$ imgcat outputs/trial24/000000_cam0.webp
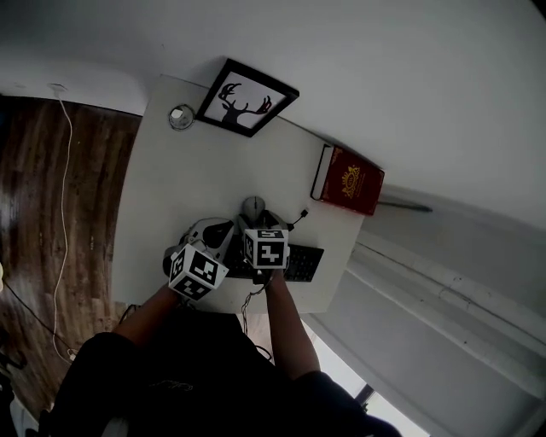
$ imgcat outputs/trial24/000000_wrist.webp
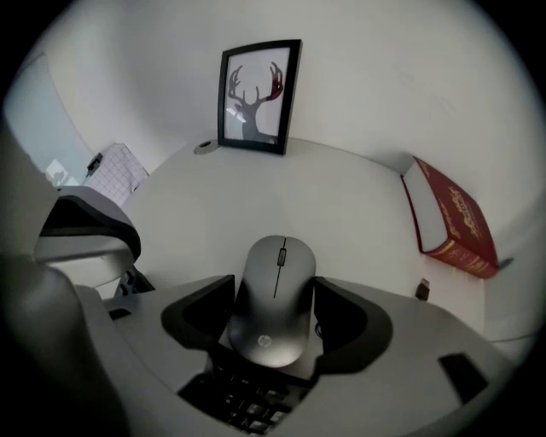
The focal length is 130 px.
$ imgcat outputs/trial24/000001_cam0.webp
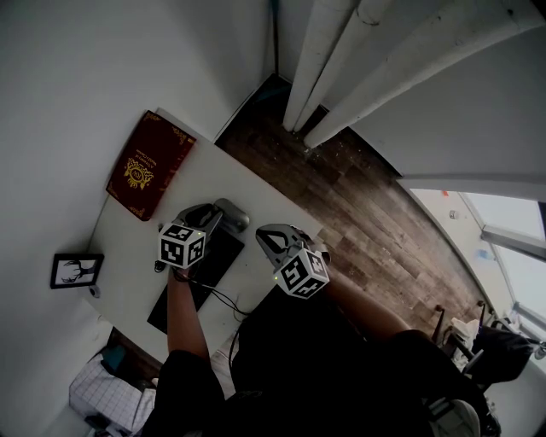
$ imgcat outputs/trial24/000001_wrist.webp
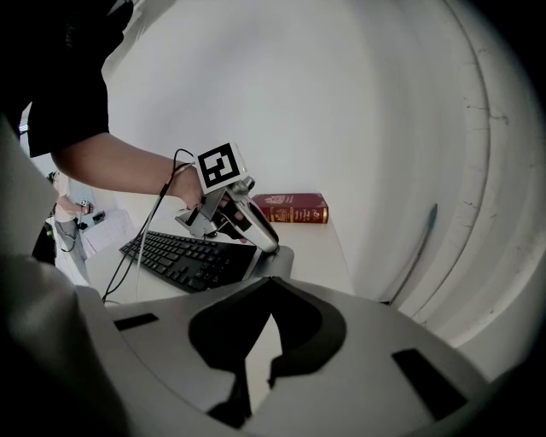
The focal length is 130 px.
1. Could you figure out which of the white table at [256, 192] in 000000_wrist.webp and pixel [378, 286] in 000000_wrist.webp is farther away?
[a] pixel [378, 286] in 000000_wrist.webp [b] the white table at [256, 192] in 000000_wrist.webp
b
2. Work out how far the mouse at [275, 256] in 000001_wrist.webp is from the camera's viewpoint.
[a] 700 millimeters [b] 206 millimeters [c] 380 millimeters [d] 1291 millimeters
b
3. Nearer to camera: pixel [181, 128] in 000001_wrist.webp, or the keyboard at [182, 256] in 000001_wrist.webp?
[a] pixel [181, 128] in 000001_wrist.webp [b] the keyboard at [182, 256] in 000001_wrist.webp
b
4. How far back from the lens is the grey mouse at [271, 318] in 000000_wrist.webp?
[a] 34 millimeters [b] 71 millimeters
b
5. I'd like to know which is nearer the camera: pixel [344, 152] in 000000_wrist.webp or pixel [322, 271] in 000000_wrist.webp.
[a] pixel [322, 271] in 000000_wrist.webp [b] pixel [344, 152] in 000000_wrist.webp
a
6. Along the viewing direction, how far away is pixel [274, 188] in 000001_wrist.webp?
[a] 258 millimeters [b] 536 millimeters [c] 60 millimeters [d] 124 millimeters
b
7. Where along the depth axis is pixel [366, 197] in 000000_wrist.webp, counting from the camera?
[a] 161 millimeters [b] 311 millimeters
a
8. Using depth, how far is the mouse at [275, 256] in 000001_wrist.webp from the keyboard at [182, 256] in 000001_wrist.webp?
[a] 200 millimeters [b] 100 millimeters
a
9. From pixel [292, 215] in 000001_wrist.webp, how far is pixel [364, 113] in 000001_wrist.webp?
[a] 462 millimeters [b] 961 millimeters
a
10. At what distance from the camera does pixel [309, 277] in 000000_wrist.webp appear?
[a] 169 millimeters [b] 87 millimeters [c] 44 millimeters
b
